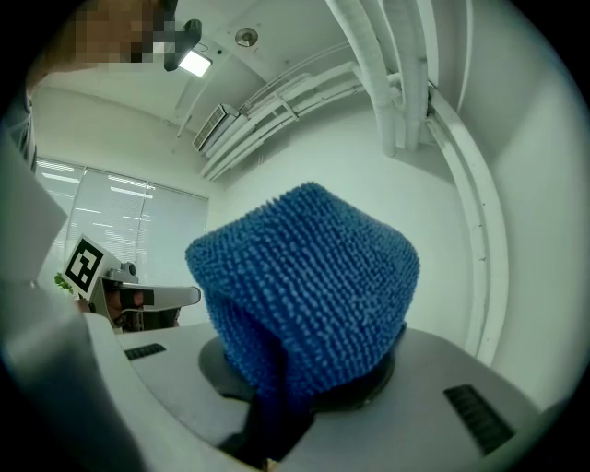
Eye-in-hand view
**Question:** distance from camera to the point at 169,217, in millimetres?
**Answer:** 1742 millimetres

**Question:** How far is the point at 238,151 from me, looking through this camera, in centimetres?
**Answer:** 179.5 centimetres

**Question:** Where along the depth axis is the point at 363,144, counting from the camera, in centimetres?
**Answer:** 111.9 centimetres

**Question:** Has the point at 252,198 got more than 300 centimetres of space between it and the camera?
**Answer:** no

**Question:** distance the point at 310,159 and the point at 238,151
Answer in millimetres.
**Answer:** 1133 millimetres

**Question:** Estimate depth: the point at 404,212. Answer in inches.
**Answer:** 34.8 inches

